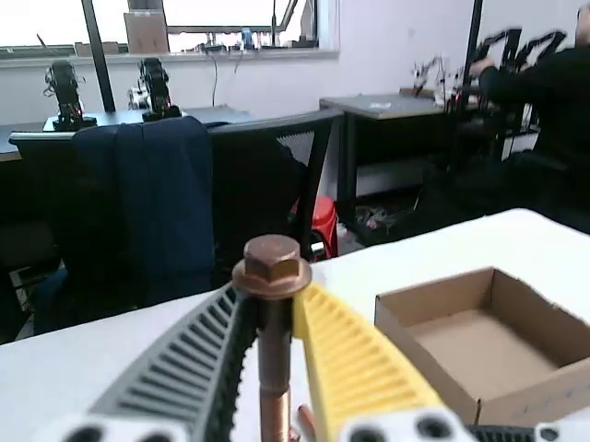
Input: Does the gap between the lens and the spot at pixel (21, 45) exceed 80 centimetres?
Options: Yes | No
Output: Yes
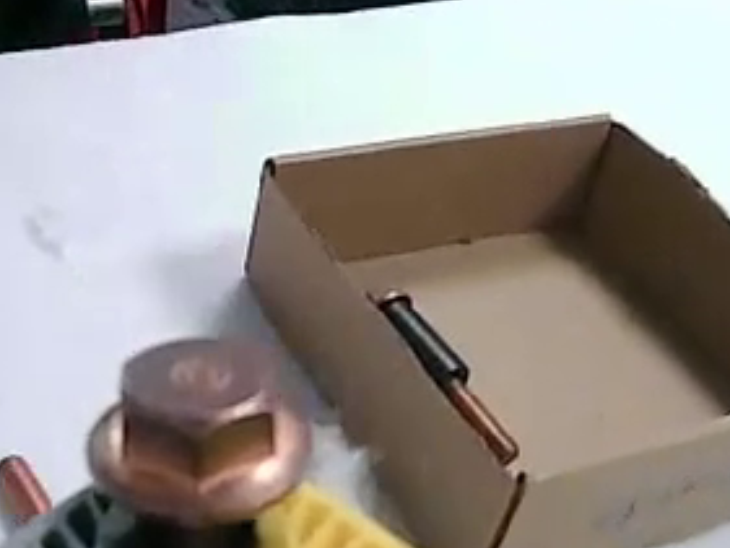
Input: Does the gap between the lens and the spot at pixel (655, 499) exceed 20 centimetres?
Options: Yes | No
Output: Yes
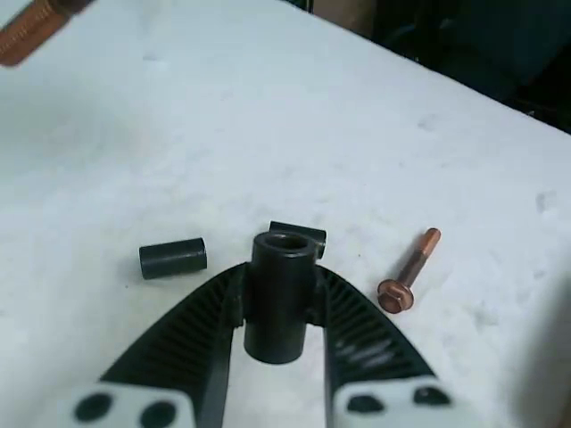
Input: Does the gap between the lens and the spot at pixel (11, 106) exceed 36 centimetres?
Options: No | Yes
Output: No
